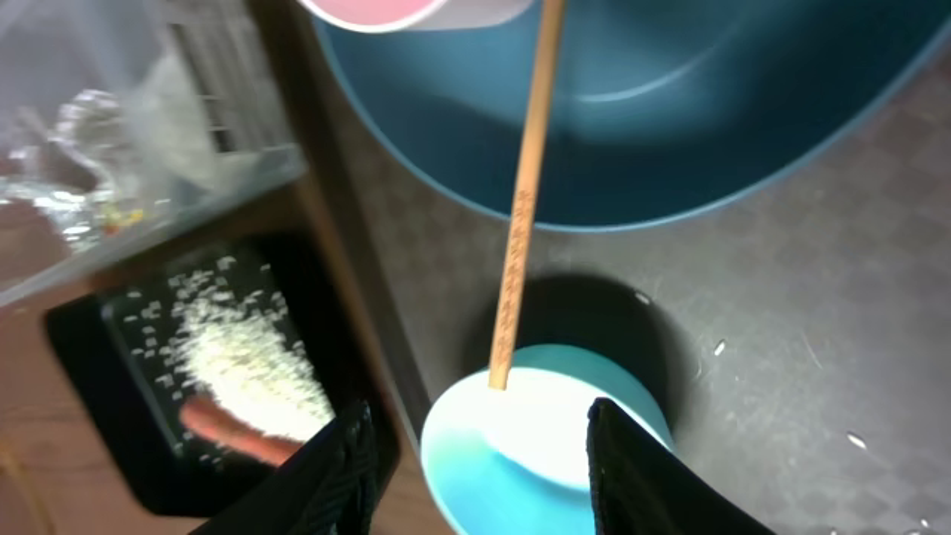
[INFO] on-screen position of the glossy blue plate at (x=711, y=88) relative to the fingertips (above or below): above
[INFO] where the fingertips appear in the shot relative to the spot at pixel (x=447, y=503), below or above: above
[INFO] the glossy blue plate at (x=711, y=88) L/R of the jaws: right
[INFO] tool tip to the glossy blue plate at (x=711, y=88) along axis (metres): 0.111
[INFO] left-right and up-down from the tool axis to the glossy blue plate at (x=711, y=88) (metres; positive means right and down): (0.085, -0.057)
